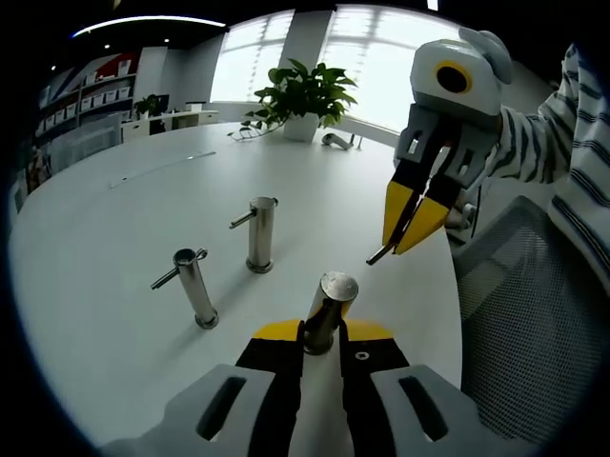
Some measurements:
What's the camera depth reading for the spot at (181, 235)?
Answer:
7.2 inches
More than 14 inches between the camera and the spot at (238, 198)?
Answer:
nope
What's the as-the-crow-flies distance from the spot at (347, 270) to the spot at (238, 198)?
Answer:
7.3 inches
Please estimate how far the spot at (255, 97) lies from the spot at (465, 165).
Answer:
138.3 inches
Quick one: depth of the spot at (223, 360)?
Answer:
3.9 inches
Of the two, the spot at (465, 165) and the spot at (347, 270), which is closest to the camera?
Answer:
the spot at (465, 165)
